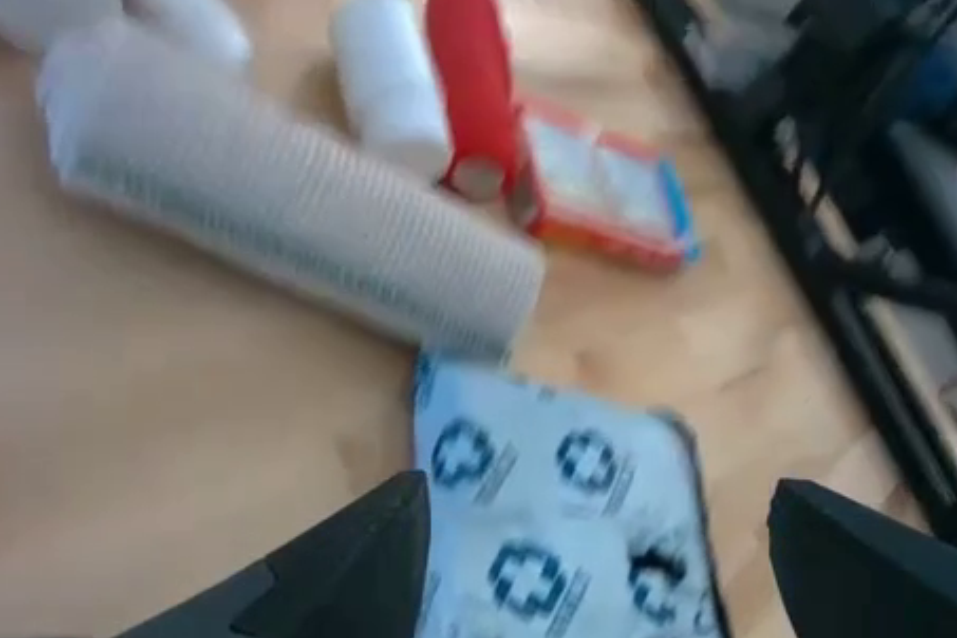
In the wrist camera view, aligning the jaws with the white gauze roll @ (178, 146) takes a move of 11.5 centimeters left and 5.3 centimeters up.
To be level with the white gauze roll @ (178, 146), the gripper must still advance 11.1 centimeters.
